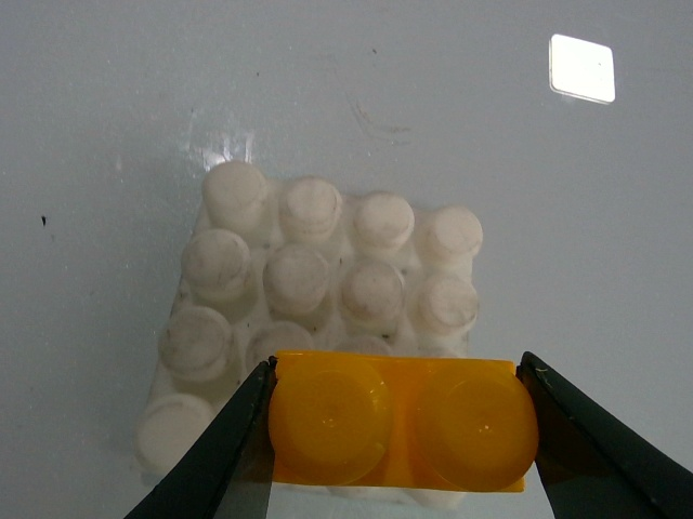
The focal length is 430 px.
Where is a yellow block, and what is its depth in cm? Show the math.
Location: (364, 421)
Opposite edges: (269, 416), (536, 427)
Span in the image = √((536 - 269)² + (427 - 416)²) = 267 px
Actual span ≈ 5.2 cm
Depth = focal length · actual span / span in the image = 430 · 5.2 / 267 = 8.4 cm
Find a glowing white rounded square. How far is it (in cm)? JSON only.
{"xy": [580, 65], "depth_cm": 26.5}
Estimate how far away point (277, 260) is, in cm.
16.5
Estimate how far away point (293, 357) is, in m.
0.10
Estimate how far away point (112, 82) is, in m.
0.21
